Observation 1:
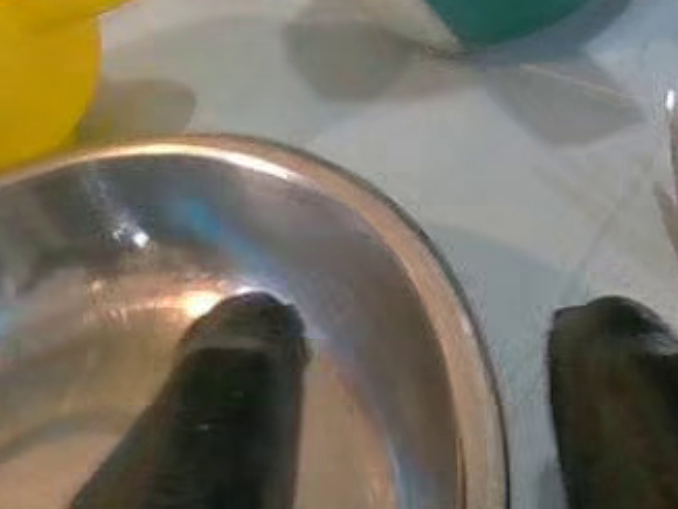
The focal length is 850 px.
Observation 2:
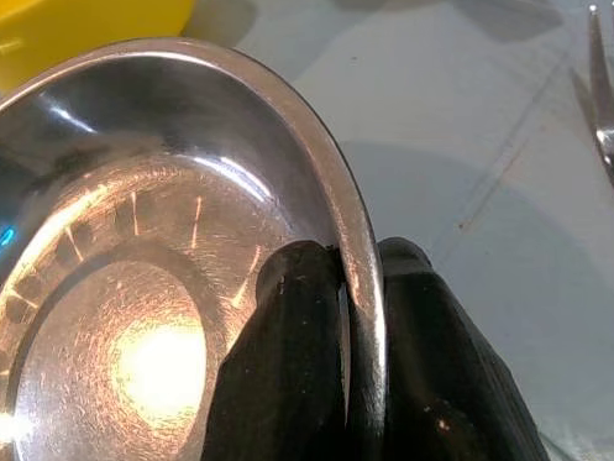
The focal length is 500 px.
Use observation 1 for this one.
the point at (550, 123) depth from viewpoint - 7.1 inches
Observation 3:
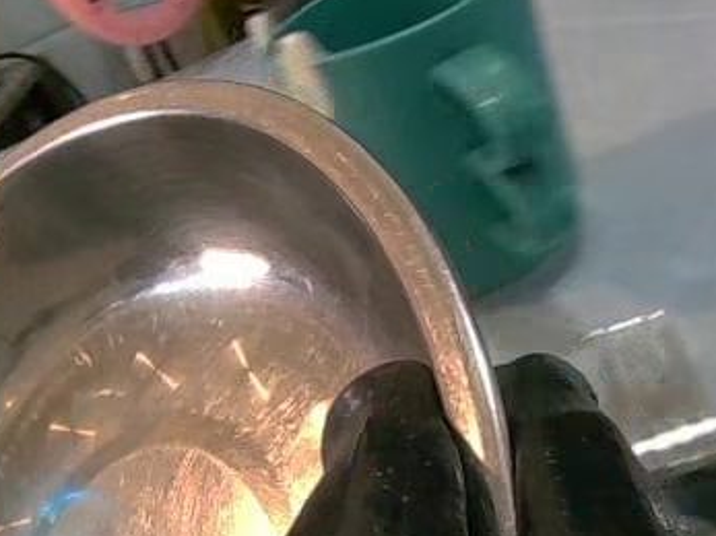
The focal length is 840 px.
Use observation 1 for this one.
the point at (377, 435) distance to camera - 5.3 inches
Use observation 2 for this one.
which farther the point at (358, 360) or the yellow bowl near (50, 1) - the yellow bowl near (50, 1)
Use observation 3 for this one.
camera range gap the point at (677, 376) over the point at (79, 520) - 1.7 inches
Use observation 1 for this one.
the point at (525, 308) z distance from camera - 5.8 inches
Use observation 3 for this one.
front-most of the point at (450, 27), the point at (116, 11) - the point at (450, 27)
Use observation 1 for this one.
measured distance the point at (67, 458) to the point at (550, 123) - 4.7 inches
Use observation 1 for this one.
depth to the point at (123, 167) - 6.5 inches
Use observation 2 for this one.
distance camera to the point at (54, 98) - 5.7 inches
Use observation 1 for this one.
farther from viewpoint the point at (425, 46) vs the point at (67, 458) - the point at (425, 46)
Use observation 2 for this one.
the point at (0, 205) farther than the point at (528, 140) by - 0.9 inches
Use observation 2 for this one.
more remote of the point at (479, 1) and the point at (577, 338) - the point at (479, 1)
